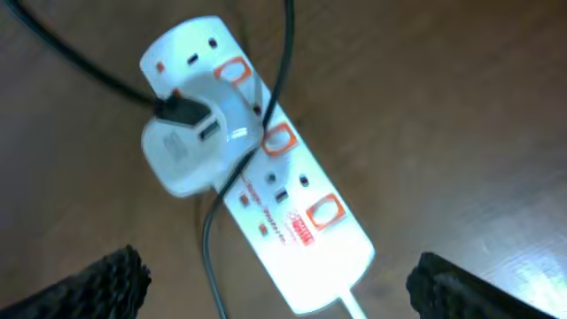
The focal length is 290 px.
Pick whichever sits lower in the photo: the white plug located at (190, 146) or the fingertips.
The fingertips.
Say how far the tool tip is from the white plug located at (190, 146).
Approximately 0.093 metres.
